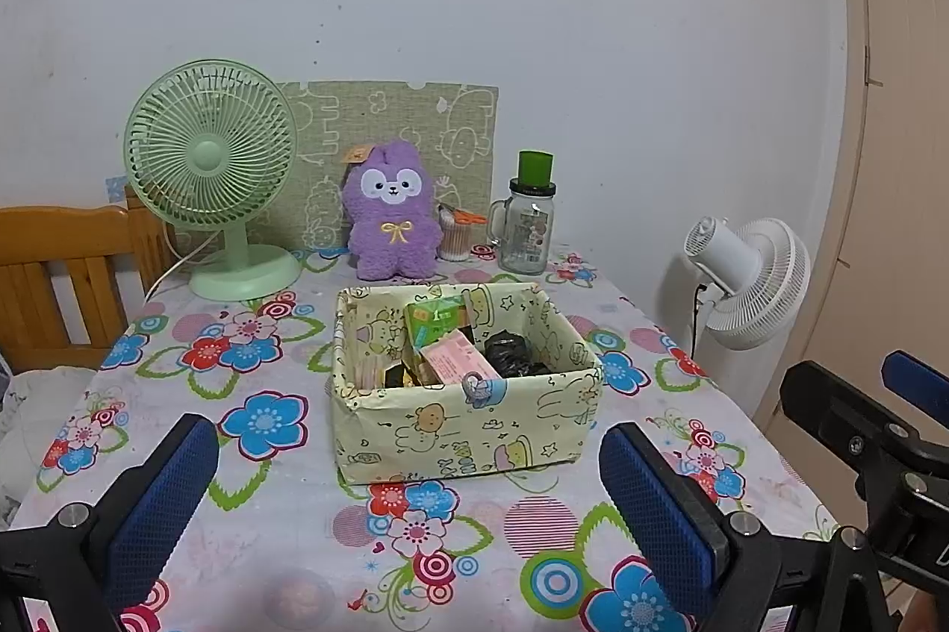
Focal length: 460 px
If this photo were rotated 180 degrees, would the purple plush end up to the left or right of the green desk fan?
left
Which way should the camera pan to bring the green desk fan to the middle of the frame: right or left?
left
